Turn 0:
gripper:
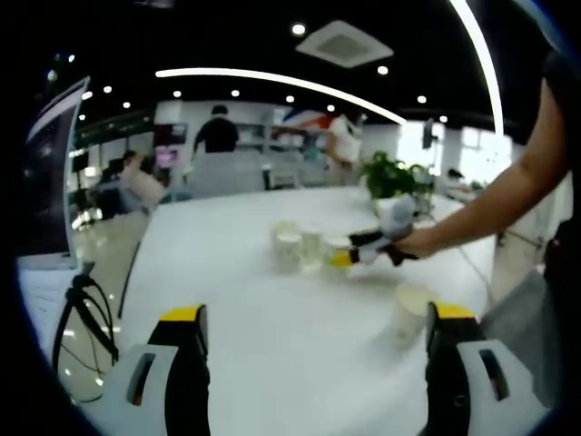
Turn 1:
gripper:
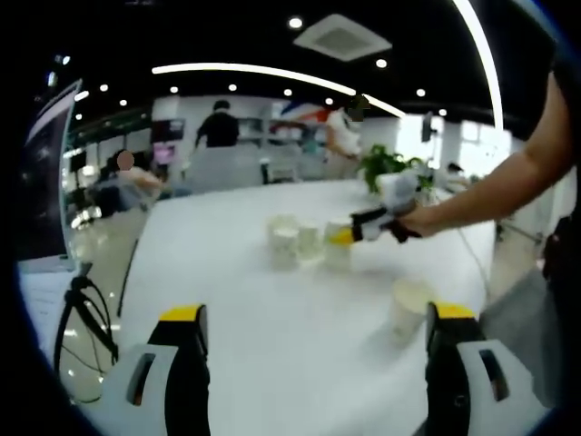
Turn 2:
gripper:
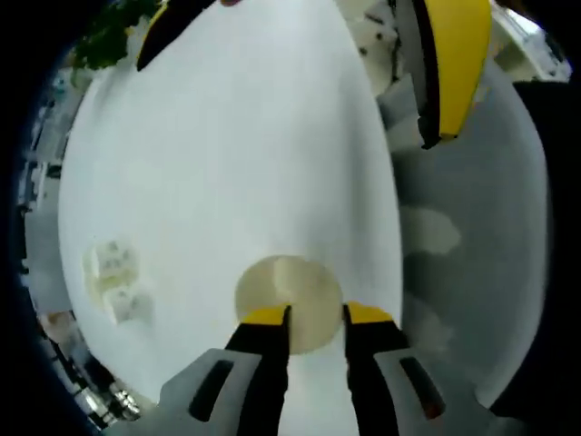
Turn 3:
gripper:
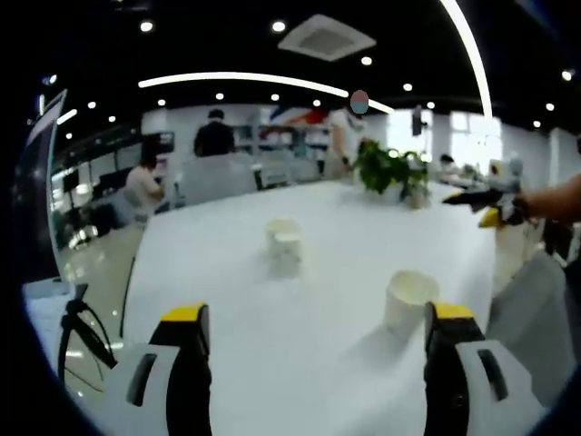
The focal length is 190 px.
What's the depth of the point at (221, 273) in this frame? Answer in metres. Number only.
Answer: 0.39
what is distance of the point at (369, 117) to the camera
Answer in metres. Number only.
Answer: 5.82
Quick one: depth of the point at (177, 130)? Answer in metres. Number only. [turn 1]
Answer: 2.12
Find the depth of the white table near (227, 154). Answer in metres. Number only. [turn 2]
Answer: 0.21
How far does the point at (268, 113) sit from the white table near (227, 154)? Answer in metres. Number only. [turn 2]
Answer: 0.07
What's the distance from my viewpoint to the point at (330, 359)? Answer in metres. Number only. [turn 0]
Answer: 0.22
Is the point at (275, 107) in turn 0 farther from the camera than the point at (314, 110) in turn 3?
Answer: no
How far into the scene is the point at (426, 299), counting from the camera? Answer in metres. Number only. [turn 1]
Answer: 0.23
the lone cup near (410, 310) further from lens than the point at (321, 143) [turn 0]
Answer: no
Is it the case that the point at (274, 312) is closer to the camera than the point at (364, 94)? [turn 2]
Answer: yes
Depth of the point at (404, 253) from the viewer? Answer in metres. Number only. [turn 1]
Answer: 0.50
